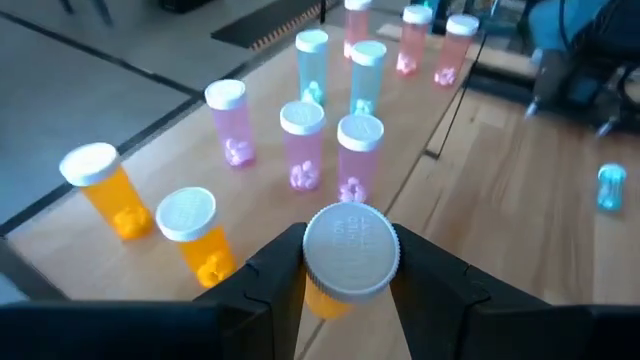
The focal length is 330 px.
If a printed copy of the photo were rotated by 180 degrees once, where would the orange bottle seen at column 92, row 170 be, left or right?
right
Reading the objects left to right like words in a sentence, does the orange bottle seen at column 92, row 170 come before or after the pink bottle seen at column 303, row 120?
before
